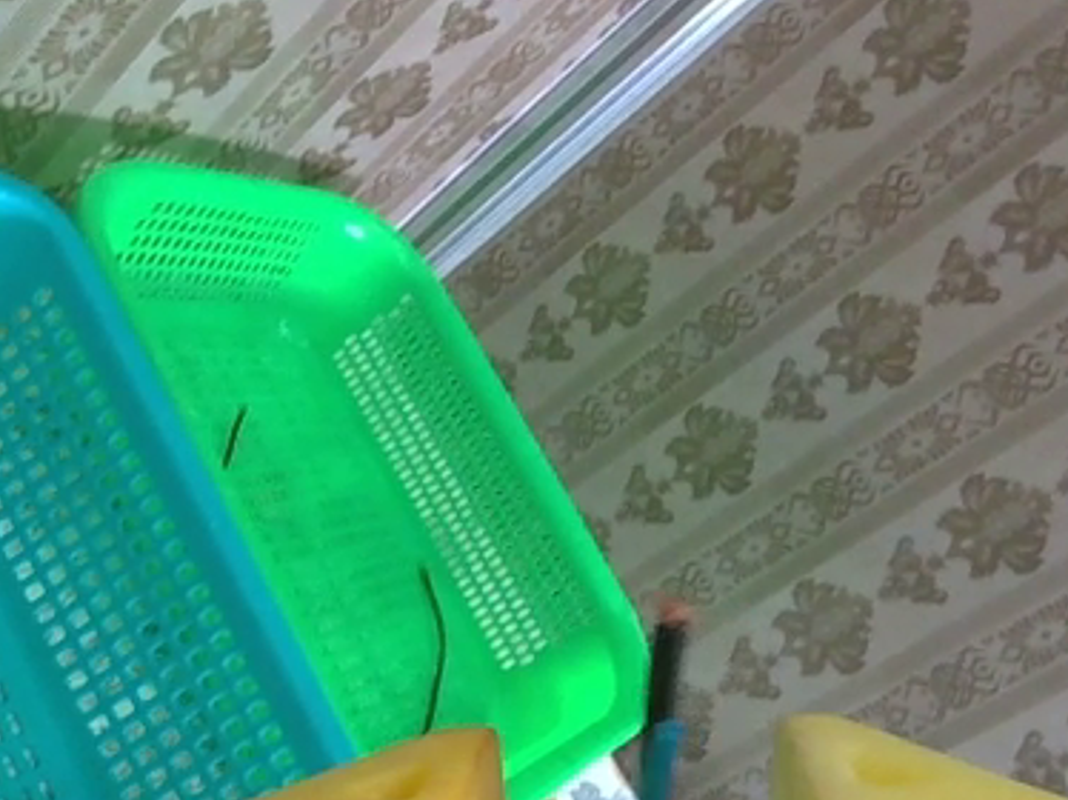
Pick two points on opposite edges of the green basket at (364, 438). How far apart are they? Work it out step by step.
Actual span ≈ 37.0 cm
Opposite edges: (210, 172), (557, 790)
Span in the image = sqrt((557 - 210)^2 + (790 - 172)^2) = 709 px
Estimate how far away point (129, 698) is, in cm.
45.3
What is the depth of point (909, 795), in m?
0.08
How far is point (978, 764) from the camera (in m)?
0.70
